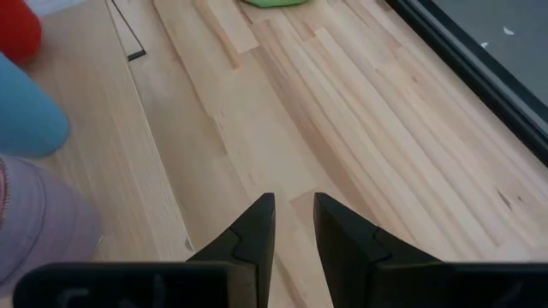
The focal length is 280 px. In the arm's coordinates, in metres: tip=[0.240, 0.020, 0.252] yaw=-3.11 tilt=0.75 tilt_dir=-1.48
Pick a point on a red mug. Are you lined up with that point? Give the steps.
Red mug: pixel (20, 22)
Where the gripper would land if lowered vertically: (294, 249)
Error right in the image ≈ -0.263 m
Error up in the image ≈ 0.198 m
Image right, in the arm's axes = (cos(yaw), sin(yaw)) = (cos(-3.11), sin(-3.11)) = (-1.000, -0.032)
Image up, in the arm's axes = (-sin(yaw), cos(yaw)) = (0.032, -1.000)
Move = error right · image right + error up · image up = -0.263 · (-1.000, -0.032) + 0.198 · (0.032, -1.000) = (0.269, -0.190) m
Goal = tip + move = (0.240, 0.020) + (0.269, -0.190) = (0.509, -0.170) m
Length of the move = √(0.269² + (-0.190)²) = 0.329 m
Lined up (within 0.02 m)? 0.329 ≥ 0.02, so no
